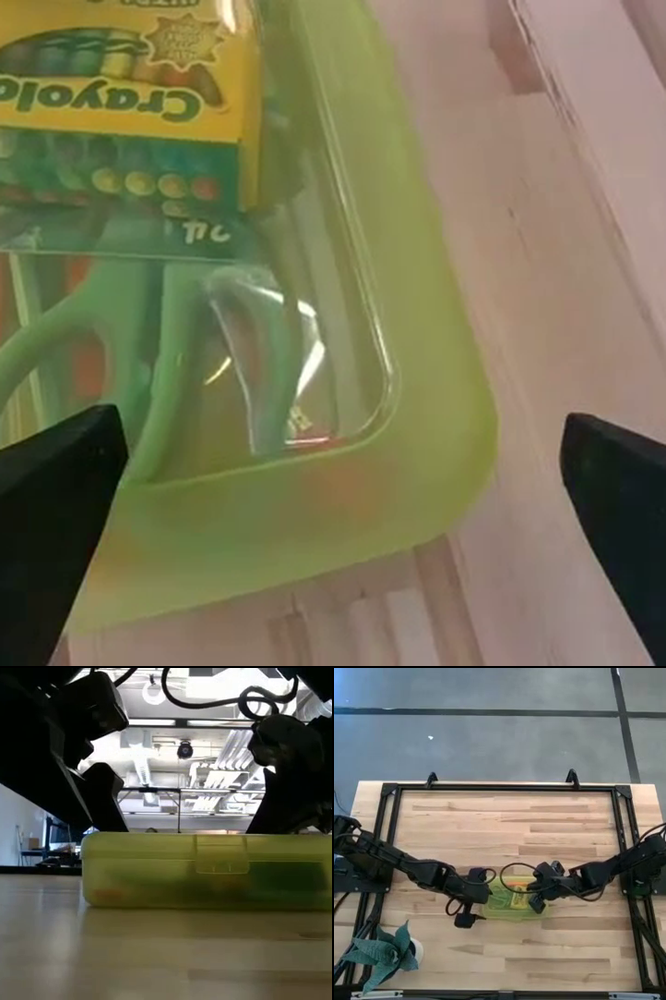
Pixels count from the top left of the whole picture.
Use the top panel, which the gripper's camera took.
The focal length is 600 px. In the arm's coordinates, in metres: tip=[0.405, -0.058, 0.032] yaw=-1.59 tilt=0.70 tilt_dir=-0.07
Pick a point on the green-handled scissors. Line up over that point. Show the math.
Green-handled scissors: at (138, 361)
Going straight down, the gripper lands at: (329, 476)
Offset right in the image ≈ -0.050 m
Offset up in the image ≈ 0.026 m
Image right, in the arm's axes = (cos(yaw), sin(yaw)) = (cos(-1.59), sin(-1.59)) = (-0.019, -1.000)
Image up, in the arm's axes = (-sin(yaw), cos(yaw)) = (1.000, -0.019)
Move = offset right × image right + offset up × image up = -0.050 × (-0.019, -1.000) + 0.026 × (1.000, -0.019) = (0.027, 0.050) m
New position = tip + move = (0.405, -0.058) + (0.027, 0.050) = (0.432, -0.008) m
Distance to move = √(0.027² + 0.050²) = 0.057 m
Lined up to begin with (within 0.02 m)? 0.057 ≥ 0.02, so no
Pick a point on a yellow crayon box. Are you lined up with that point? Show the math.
Yellow crayon box: at (103, 93)
Going straight down, the gripper lands at: (329, 476)
Offset right in the image ≈ -0.053 m
Offset up in the image ≈ 0.074 m
Image right, in the arm's axes = (cos(yaw), sin(yaw)) = (cos(-1.59), sin(-1.59)) = (-0.019, -1.000)
Image up, in the arm's axes = (-sin(yaw), cos(yaw)) = (1.000, -0.019)
Move = offset right × image right + offset up × image up = -0.053 × (-0.019, -1.000) + 0.074 × (1.000, -0.019) = (0.075, 0.052) m
New position = tip + move = (0.405, -0.058) + (0.075, 0.052) = (0.480, -0.006) m
Distance to move = √(0.075² + 0.052²) = 0.091 m
Lined up (within 0.02 m)? 0.091 ≥ 0.02, so no
